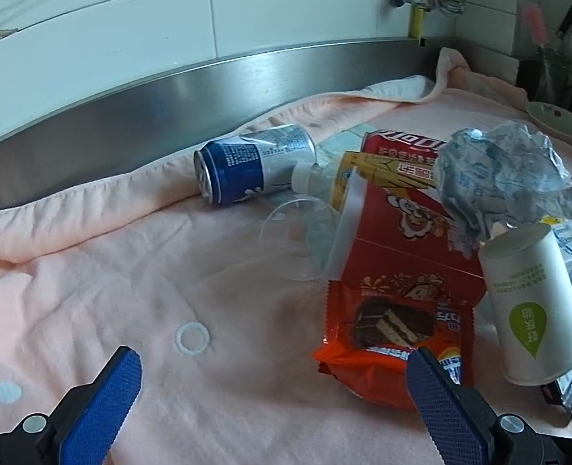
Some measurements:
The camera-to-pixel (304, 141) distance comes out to 13.1 in.
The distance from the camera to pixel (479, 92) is 25.9 in.
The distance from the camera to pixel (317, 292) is 10.2 in.
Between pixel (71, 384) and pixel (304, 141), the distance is 11.4 in.
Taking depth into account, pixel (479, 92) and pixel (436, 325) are 27.0 in apart.
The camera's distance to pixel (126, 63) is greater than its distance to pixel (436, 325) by 5.7 in.
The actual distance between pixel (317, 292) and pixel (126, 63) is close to 12.7 in.
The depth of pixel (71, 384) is 7.5 in.
